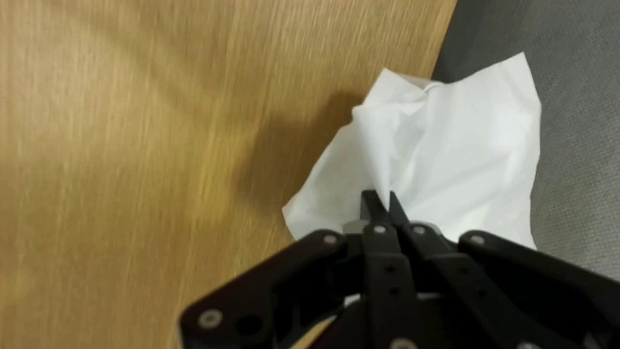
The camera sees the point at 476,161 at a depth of 18.0 cm.
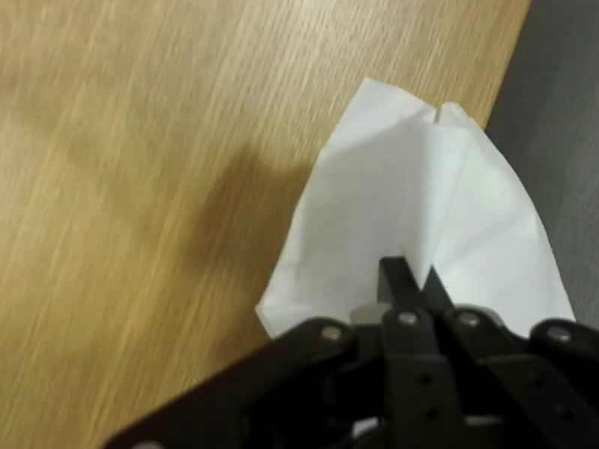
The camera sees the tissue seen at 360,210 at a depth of 18.3 cm.
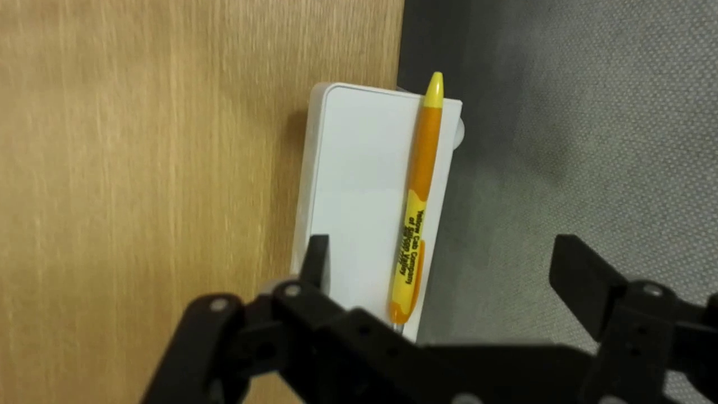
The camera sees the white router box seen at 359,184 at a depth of 19.3 cm.
